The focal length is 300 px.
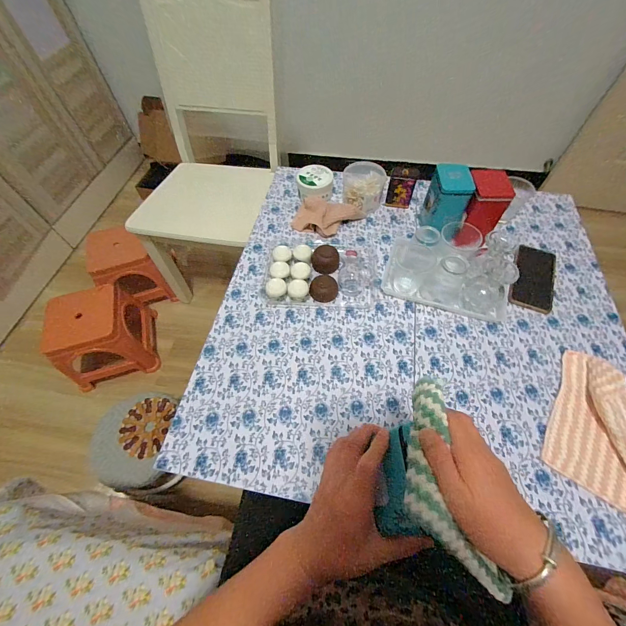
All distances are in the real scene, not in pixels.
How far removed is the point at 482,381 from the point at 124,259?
1286 millimetres

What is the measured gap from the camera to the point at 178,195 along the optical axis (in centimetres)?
104.9

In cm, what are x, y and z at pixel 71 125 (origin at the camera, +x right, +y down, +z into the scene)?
(-110.9, -86.1, 137.7)

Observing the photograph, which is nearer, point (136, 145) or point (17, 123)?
point (17, 123)

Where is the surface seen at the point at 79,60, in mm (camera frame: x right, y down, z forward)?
(-1098, -1190, 1406)

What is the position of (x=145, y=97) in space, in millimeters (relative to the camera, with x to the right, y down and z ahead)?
(-935, -1207, 1675)

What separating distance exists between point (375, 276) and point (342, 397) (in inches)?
10.73

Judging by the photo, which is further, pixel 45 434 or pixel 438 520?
pixel 45 434

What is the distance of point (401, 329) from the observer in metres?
0.581

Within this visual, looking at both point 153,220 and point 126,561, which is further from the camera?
point 153,220

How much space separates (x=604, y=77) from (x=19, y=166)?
2630 mm

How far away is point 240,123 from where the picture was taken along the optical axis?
1.054 meters

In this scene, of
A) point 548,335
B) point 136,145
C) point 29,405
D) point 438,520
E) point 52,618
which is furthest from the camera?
point 136,145

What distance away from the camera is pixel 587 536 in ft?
1.354

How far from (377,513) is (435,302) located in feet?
1.436

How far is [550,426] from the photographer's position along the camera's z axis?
48.5 centimetres

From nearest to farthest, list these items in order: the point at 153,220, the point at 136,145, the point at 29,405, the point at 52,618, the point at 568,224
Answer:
the point at 52,618, the point at 568,224, the point at 153,220, the point at 29,405, the point at 136,145

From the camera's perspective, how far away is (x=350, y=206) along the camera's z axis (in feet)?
2.363

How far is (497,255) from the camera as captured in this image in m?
0.558

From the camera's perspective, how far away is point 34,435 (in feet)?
3.746

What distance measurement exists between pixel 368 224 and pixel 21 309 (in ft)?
4.640

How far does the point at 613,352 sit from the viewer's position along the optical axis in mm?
554

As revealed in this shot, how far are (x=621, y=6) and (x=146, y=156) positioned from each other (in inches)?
94.26
